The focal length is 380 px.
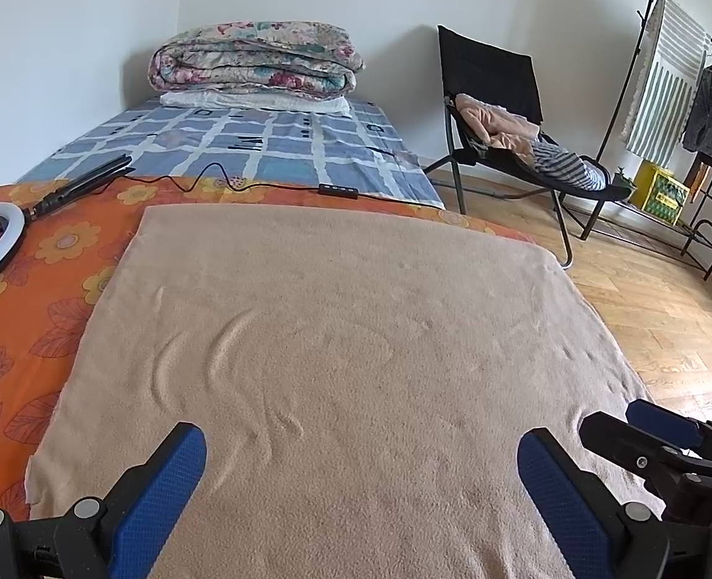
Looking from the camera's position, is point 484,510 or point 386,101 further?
point 386,101

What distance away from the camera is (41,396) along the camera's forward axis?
242 millimetres

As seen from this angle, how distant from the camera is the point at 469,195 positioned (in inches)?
67.37

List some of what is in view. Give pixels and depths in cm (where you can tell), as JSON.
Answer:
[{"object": "tan fleece blanket", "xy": [344, 375], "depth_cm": 32.7}, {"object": "folded floral quilt", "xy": [259, 61], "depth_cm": 109.3}, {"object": "blue checked sheet", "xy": [259, 139], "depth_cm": 89.5}, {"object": "garment rack", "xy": [691, 116]}, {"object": "black folding chair", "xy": [491, 70], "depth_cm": 147.2}, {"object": "inline switch", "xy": [337, 191], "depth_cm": 63.1}]

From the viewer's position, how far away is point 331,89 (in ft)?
3.93

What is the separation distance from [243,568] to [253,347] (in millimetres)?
191

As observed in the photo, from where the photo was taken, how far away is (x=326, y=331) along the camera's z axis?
14.42 inches

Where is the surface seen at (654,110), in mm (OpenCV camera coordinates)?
(1483, -945, 1322)

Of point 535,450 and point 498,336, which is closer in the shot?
point 535,450

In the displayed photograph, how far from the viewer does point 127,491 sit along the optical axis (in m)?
0.07

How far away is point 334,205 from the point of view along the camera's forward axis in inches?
23.79

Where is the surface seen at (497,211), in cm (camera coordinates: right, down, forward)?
(64.3, -36.2, 163.6)

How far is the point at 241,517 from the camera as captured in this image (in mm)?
212

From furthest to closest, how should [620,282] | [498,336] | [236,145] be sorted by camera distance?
1. [620,282]
2. [236,145]
3. [498,336]

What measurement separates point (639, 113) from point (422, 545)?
2044mm

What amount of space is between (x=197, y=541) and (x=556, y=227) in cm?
189.6

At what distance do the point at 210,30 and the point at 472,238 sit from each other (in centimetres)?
109.9

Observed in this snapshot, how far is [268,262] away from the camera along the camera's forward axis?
0.43 meters
